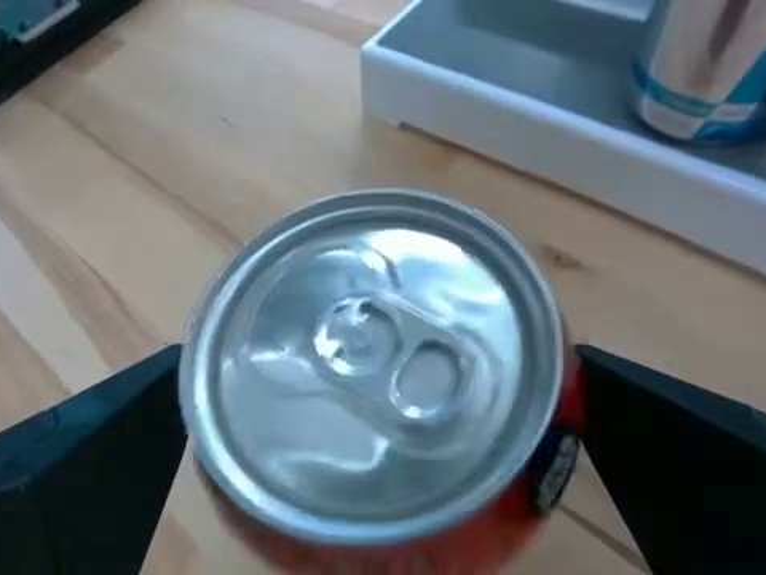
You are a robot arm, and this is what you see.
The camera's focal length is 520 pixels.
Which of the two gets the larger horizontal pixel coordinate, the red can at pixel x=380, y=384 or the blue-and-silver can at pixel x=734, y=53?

the blue-and-silver can

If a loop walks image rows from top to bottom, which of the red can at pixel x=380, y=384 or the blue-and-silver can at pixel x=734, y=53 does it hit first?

the blue-and-silver can

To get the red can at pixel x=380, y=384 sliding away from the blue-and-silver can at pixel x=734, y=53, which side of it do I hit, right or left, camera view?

right

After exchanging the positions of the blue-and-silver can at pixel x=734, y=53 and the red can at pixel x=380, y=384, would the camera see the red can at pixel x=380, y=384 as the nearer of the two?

no

